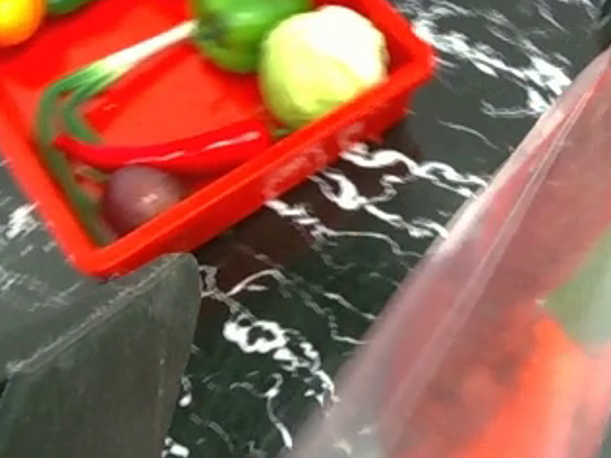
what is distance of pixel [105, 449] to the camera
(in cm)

11

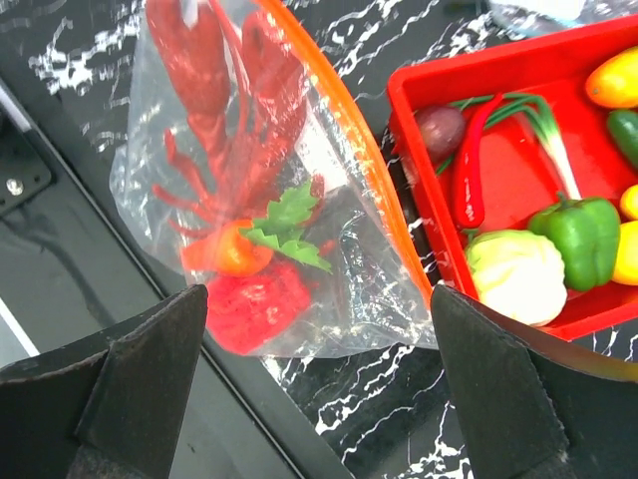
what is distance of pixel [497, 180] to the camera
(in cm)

45

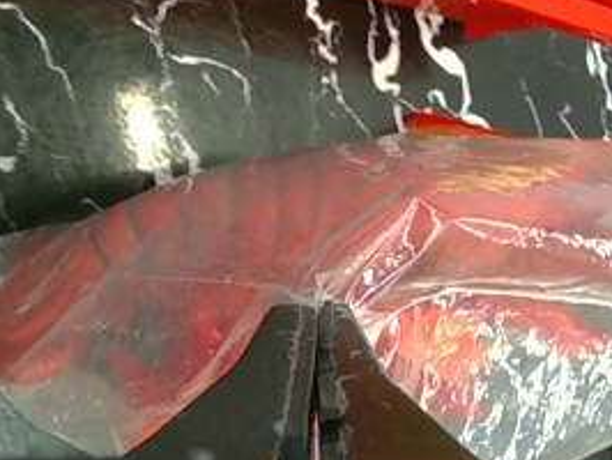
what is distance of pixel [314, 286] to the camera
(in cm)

17

